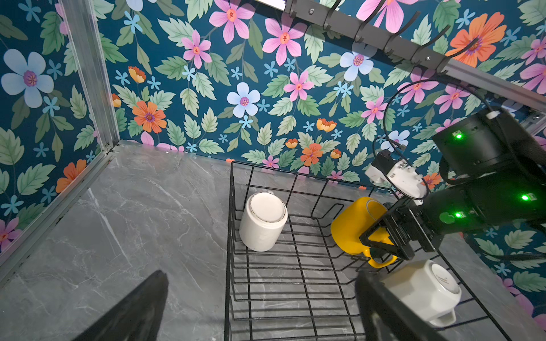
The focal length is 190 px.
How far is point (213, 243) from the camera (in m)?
0.39
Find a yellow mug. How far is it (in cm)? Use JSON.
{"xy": [366, 210], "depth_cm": 35.6}
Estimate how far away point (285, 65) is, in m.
0.48
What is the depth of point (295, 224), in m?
0.49
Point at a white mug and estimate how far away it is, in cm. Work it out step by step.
Position in the image: (266, 212)
Edge pixels: (249, 248), (274, 194)
Apparent size = sqrt((274 - 249)^2 + (248 - 194)^2) = 60 px
Actual size ≈ 11.2 cm
Distance = focal length * actual size / apparent size = 190 * 11.2 / 60 = 35.5 cm
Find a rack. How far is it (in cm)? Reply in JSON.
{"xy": [289, 286], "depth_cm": 37.1}
